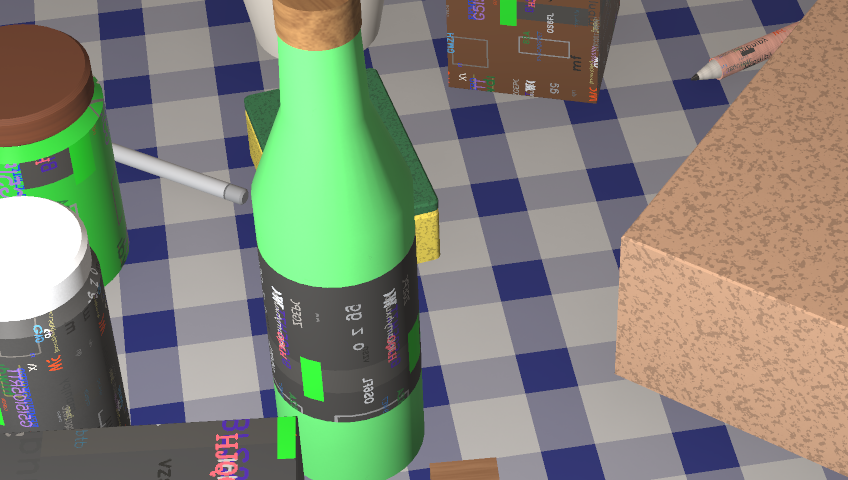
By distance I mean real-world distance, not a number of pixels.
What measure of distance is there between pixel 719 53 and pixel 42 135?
0.357m

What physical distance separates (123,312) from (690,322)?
0.254 meters

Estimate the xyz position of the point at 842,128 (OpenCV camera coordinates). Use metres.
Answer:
(0.174, -0.046, 0.875)

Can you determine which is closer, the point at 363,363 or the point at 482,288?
the point at 363,363

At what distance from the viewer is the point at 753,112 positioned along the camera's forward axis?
0.884m

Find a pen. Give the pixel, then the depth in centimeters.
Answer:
(180, 174), 97.9 centimeters

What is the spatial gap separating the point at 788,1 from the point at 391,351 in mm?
370

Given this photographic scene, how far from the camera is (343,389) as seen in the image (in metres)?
0.809

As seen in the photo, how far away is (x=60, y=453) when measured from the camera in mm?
808

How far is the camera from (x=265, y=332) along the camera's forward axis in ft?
2.998

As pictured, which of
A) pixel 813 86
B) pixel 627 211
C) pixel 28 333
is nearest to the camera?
pixel 28 333

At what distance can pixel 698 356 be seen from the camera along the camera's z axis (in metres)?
0.851

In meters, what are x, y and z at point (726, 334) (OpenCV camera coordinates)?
(0.120, 0.038, 0.833)

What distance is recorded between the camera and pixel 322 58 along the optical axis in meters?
0.715

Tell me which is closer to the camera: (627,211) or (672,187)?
(672,187)

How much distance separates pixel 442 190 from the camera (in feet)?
3.202

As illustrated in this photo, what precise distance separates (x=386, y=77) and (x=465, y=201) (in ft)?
0.324

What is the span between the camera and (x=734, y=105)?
34.95 inches
